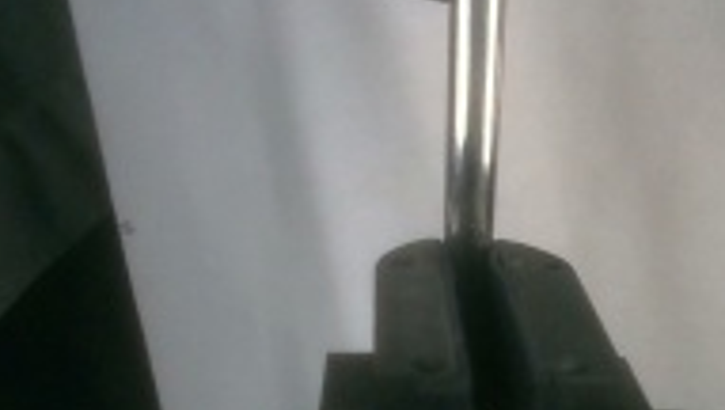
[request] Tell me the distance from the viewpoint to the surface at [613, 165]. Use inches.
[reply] 7.4in
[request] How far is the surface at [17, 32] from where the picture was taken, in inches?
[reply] 9.6in
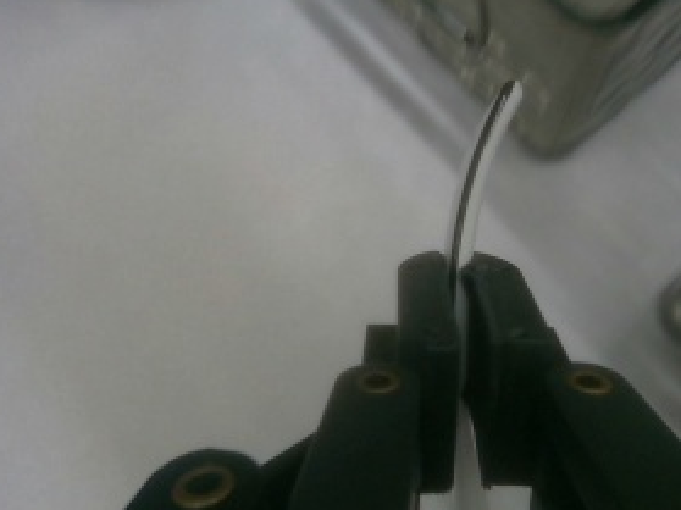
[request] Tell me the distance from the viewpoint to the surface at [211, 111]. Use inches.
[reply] 8.2in
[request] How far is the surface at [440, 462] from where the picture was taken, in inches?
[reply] 2.9in
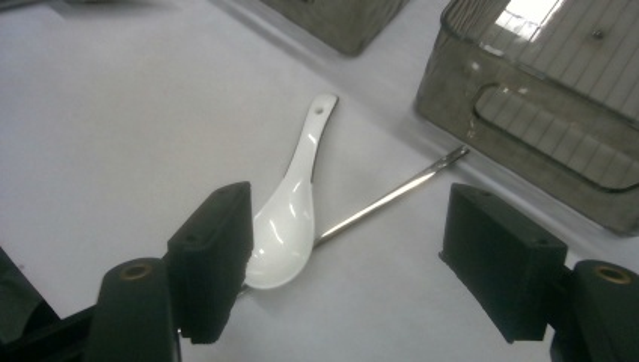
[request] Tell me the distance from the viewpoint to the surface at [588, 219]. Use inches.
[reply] 7.6in
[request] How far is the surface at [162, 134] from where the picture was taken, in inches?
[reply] 9.0in
